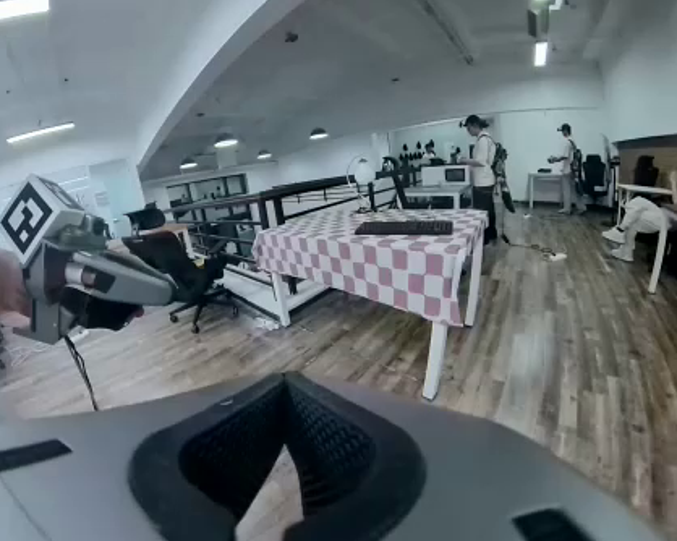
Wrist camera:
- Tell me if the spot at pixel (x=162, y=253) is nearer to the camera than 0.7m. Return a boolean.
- false
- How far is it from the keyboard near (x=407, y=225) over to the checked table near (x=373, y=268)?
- 0.27m
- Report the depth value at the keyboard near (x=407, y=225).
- 1.19m
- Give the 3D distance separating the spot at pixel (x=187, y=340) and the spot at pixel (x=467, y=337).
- 2.17m
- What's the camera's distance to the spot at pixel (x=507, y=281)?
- 2.32m
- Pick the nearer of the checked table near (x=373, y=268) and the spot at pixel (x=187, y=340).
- the checked table near (x=373, y=268)
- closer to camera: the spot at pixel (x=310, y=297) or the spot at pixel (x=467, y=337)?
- the spot at pixel (x=467, y=337)
